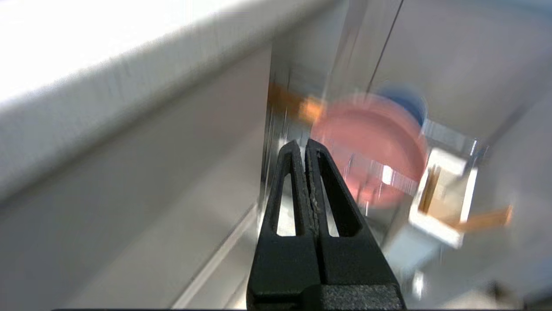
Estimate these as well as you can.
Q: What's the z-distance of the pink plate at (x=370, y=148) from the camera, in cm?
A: That's 52.1 cm.
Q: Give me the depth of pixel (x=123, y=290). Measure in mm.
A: The camera is 312 mm from pixel (x=123, y=290).
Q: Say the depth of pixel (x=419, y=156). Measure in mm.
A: Close to 469 mm.
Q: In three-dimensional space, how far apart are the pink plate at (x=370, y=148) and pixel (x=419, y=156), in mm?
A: They're about 84 mm apart.
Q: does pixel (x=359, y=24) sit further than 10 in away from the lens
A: Yep
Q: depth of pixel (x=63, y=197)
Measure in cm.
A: Pixel (x=63, y=197) sits about 19.5 cm away.
